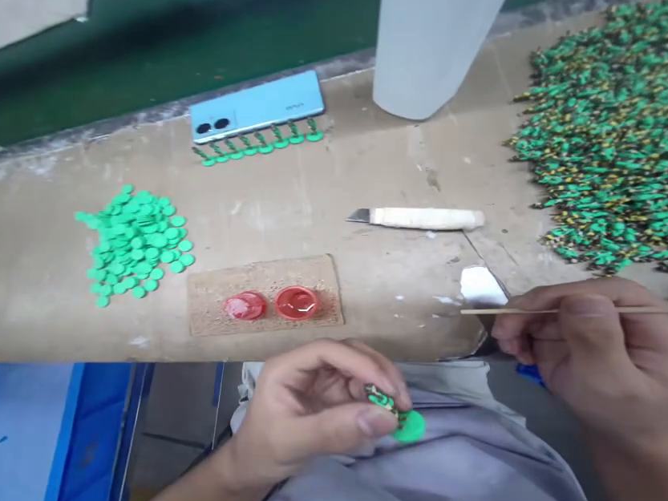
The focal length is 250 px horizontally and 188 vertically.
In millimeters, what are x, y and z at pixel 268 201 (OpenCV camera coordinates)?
(-74, -72, 273)

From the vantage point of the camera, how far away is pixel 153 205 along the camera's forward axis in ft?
0.909

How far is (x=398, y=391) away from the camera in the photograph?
12.3 centimetres

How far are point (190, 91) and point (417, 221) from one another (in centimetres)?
37.9

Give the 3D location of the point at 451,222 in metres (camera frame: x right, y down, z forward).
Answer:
(0.097, -0.031, 0.238)

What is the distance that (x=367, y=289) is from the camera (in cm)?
24.0

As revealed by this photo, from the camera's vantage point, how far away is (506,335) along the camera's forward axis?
184 millimetres

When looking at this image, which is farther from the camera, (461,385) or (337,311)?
(461,385)

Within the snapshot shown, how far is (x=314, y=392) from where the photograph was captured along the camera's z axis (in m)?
0.157

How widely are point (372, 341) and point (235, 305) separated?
0.424 feet

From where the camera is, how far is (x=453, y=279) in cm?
23.9

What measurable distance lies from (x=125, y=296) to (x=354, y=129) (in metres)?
0.361

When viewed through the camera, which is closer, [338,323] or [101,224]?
[338,323]

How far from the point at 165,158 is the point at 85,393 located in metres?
0.529

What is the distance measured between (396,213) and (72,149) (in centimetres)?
47.1

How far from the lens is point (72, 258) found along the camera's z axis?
27.5 cm

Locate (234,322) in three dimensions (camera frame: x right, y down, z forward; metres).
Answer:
(-0.100, 0.096, 0.234)

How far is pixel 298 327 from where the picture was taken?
0.231 metres

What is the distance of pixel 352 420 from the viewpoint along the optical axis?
0.110m

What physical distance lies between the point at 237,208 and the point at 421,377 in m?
0.360

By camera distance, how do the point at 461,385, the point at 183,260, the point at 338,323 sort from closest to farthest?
the point at 338,323, the point at 183,260, the point at 461,385

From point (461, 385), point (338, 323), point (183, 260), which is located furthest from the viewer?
point (461, 385)
